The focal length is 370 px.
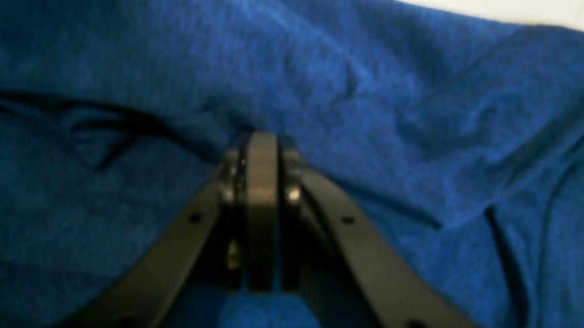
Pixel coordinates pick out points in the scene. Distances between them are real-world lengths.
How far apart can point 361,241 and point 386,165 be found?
0.234 ft

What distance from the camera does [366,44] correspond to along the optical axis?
156 mm

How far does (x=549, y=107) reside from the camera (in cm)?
16.1

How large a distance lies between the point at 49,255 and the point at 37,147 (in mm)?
41

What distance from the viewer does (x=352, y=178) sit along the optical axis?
0.455ft

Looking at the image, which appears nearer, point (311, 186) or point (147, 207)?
point (311, 186)

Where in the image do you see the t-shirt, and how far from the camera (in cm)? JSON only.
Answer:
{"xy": [42, 219], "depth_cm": 12.8}

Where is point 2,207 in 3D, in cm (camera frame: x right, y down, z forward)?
(-10.6, 1.6, 12.6)

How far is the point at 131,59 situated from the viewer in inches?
5.17

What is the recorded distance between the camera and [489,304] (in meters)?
0.166

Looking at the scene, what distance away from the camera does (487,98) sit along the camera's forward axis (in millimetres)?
156

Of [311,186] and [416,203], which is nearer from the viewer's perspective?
[311,186]

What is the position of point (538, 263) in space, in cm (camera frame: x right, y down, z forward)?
(10.9, 4.4, 16.6)

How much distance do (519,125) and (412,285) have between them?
0.124m

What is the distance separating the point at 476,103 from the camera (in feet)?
0.511

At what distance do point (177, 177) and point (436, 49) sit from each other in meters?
0.117

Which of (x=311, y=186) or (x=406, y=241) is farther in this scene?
(x=406, y=241)

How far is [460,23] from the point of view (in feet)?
0.517
